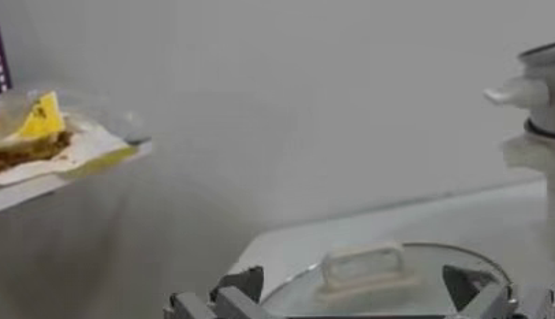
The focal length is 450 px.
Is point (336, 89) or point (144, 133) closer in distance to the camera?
point (336, 89)

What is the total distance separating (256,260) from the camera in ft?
2.249

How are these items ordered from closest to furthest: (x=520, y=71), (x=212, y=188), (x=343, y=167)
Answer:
(x=520, y=71), (x=343, y=167), (x=212, y=188)

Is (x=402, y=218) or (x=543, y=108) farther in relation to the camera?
(x=402, y=218)

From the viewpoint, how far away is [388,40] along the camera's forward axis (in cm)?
70.6

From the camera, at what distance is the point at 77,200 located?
92.1cm

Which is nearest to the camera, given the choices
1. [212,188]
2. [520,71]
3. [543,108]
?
[543,108]

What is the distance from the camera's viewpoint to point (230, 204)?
2.750 ft

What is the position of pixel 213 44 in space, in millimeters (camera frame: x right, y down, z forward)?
(-105, -193, 781)

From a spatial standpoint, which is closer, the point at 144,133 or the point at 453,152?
the point at 453,152

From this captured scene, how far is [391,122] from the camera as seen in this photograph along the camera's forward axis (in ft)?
2.405

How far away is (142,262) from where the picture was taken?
913 millimetres

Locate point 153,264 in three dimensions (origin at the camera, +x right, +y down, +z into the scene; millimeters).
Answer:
(-240, 206, 908)

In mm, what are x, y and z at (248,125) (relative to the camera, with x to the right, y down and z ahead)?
(-49, -59, 797)

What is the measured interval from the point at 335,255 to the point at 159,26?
52.6 cm

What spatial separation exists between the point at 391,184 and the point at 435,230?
0.156 metres

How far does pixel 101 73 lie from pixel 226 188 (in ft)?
0.988

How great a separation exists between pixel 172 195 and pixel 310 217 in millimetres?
262

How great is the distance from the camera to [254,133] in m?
0.797

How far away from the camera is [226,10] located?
0.763 meters

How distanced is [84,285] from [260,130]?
19.89 inches

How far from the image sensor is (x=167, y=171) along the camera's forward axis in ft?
2.811

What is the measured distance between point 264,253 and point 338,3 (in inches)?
16.13
